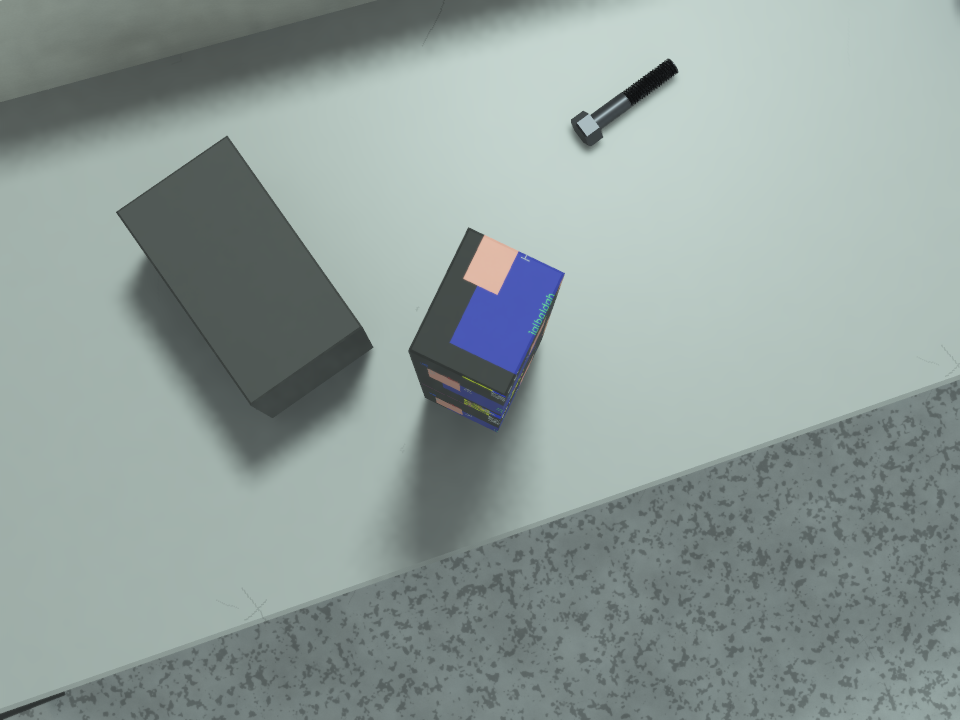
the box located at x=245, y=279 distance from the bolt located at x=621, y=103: 18.4 cm
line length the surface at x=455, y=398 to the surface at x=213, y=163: 13.1 cm
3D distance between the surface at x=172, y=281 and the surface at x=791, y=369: 26.2 cm
